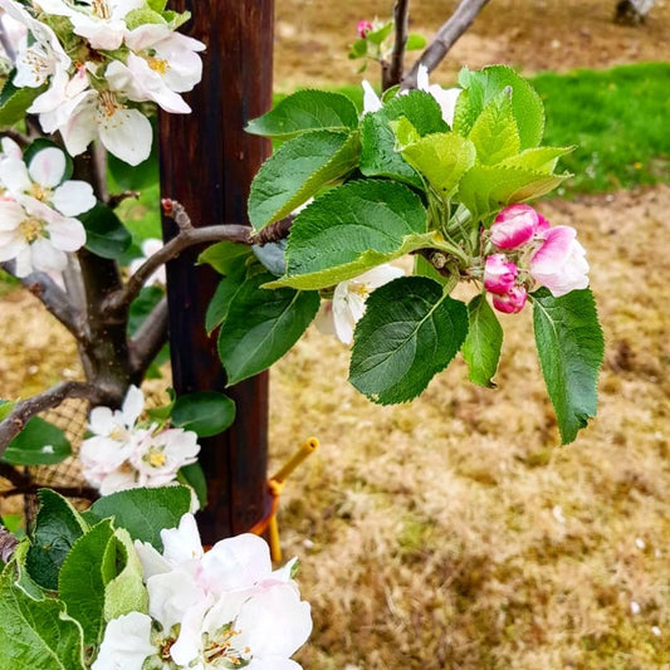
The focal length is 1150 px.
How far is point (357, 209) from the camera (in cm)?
47.3
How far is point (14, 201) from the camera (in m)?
0.602
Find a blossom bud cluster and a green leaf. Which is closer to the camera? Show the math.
Blossom bud cluster: at (133, 449), depth ≈ 66.1 cm
Green leaf: at (352, 233), depth ≈ 47.2 cm
Compare the depths: 47.2 < 66.1
Closer: green leaf
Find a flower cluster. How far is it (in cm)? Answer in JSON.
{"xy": [210, 607], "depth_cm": 44.9}
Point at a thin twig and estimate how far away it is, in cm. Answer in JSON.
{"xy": [170, 254], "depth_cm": 60.4}
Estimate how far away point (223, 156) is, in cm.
63.8
